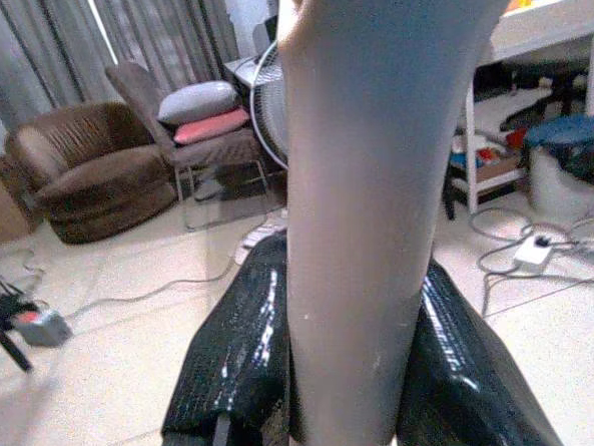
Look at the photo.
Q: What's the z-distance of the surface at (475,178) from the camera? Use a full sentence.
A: In this image, the depth of the surface at (475,178) is roughly 1375mm.
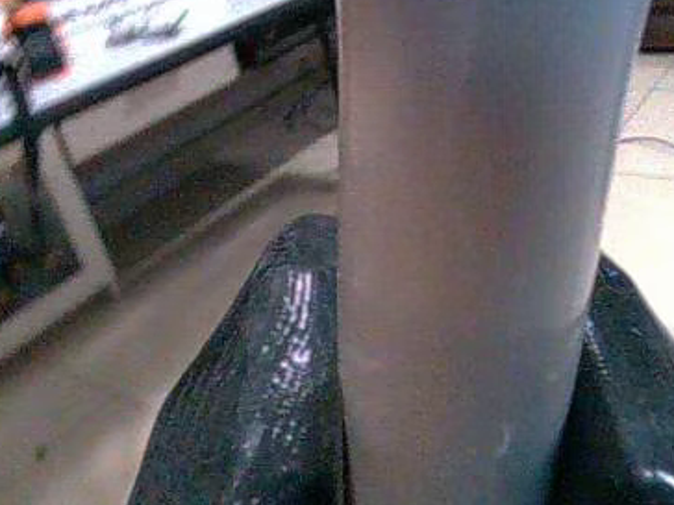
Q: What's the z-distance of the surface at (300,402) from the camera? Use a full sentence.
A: In this image, the depth of the surface at (300,402) is roughly 60mm.
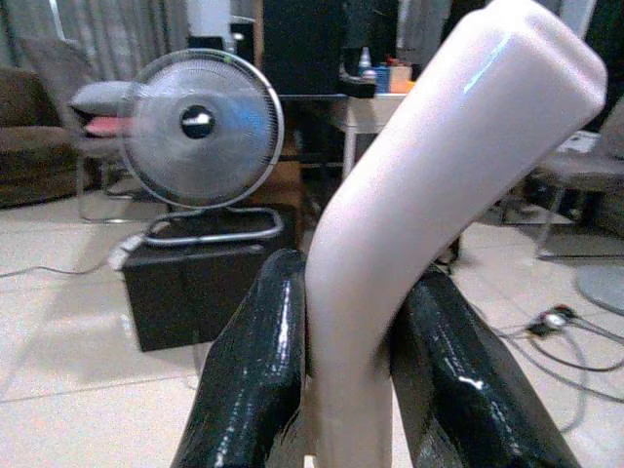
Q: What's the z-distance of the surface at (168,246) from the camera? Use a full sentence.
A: In this image, the depth of the surface at (168,246) is roughly 1038mm.
